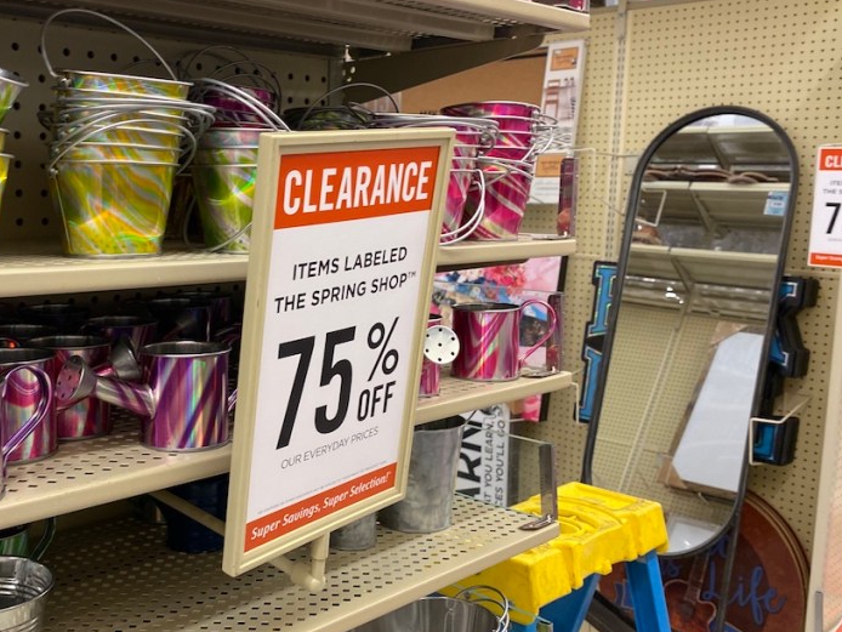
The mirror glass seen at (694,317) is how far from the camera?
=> 204.9 centimetres
